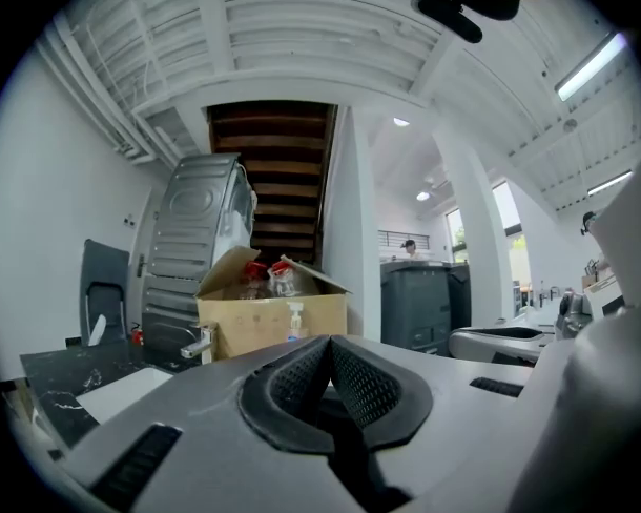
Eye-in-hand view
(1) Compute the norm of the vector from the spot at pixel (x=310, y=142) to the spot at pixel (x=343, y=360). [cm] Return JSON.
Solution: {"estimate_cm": 183.1}
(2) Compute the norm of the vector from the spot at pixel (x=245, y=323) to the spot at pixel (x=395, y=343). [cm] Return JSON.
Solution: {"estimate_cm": 84.9}
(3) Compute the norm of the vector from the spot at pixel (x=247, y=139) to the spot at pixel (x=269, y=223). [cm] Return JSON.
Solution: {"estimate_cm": 108.6}
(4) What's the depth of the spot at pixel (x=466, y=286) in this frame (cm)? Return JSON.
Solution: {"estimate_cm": 97.9}
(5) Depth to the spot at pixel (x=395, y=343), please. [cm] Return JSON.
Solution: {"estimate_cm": 83.7}
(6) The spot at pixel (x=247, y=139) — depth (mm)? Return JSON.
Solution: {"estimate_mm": 1369}
